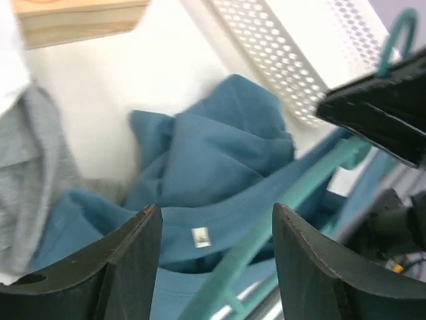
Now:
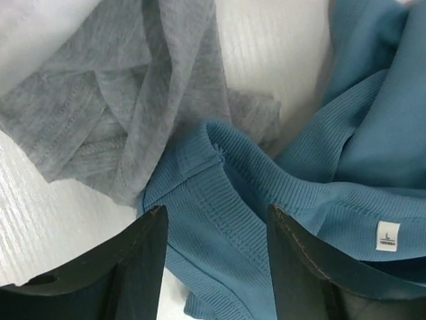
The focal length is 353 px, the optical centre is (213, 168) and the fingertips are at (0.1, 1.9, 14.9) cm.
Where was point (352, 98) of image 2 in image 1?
[154, 163]
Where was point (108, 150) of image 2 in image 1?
[3, 233]
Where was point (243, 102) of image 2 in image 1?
[95, 183]
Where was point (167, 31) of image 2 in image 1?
[37, 134]
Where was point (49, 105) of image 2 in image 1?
out of view
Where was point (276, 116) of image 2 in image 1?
[120, 187]
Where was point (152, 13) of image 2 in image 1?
[26, 131]
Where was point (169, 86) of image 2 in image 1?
[43, 172]
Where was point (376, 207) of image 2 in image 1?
[190, 220]
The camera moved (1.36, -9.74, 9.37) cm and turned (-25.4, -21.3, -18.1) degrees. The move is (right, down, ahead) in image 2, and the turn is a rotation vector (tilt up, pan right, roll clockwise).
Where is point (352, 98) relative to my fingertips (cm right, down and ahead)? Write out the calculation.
Same point in image 1: (154, 163)
Lens distortion: small
Corrected for the turn = (154, 163) rotated by (25.4, 21.3, 18.1) degrees = (321, -5)
Shift in y = -5 - 98 = -103 px
Pixels from centre = -5 - 168 = -173 px
Depth = (focal length * move down - pixels from centre * move ahead) / shift = (353 * (-9.74) - (-173) * 9.37) / (-103) = (-3438.22 - (-1621.01)) / (-103) = -1817.21 / (-103) = 17.6 cm
Right of the camera = (x - centre x) * depth / focal length = (352 - 213) * 17.6 / 353 = 6.9 cm
Down from the camera = (y - centre y) * depth / focal length = (98 - 168) * 17.6 / 353 = -3.5 cm
From the fingertips = (right, down, depth) - fingertips = (6.9, -3.5, 17.6) - (0.1, 1.9, 14.9) = (6.8, -5.4, 2.7) cm
Between the fingers? no
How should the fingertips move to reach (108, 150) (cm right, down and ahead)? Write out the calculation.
Same point in image 1: (3, 233)
Lens distortion: small
Corrected for the turn = (3, 233) rotated by (25.4, 21.3, 18.1) degrees = (163, 32)
Shift in y = 32 - 150 = -118 px
Pixels from centre = 32 - 168 = -136 px
Depth = (focal length * move down - pixels from centre * move ahead) / shift = (353 * (-9.74) - (-136) * 9.37) / (-118) = (-3438.22 - (-1274.32)) / (-118) = -2163.9 / (-118) = 18.3 cm
Right of the camera = (x - centre x) * depth / focal length = (108 - 213) * 18.3 / 353 = -5.4 cm
Down from the camera = (y - centre y) * depth / focal length = (150 - 168) * 18.3 / 353 = -0.9 cm
From the fingertips = (right, down, depth) - fingertips = (-5.4, -0.9, 18.3) - (0.1, 1.9, 14.9) = (-5.5, -2.8, 3.4) cm
Between the fingers? no
